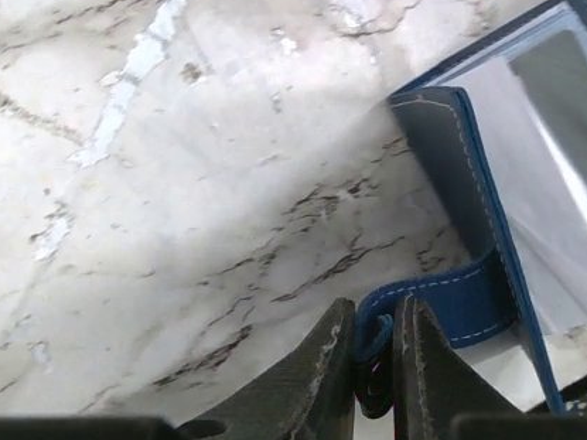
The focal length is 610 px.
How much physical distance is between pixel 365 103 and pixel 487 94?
3.9 cm

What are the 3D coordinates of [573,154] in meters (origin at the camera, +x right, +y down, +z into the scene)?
(0.094, -0.022, 0.193)

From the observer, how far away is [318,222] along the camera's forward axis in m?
0.194

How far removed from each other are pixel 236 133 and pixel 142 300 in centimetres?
5.4

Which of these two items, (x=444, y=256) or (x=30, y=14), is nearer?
(x=30, y=14)

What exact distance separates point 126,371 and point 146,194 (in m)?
0.049

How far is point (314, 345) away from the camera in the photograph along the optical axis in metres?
0.110

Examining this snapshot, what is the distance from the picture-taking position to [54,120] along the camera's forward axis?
0.570 feet

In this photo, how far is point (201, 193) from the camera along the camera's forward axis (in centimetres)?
18.4

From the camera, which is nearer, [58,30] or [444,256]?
[58,30]

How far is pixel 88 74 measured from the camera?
0.176 metres

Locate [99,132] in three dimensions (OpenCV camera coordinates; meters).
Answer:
(-0.051, -0.023, 0.177)

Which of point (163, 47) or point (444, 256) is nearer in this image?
point (163, 47)

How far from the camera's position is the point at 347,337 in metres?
0.118

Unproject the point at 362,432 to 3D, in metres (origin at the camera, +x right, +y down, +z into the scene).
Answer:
(0.023, 0.069, 0.197)

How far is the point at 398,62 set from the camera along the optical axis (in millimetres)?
203

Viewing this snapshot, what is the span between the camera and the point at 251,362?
187 millimetres

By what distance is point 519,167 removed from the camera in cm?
18.8

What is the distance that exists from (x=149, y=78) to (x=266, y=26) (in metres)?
0.038

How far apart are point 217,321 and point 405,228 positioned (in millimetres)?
67

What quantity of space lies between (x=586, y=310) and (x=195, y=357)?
0.415ft
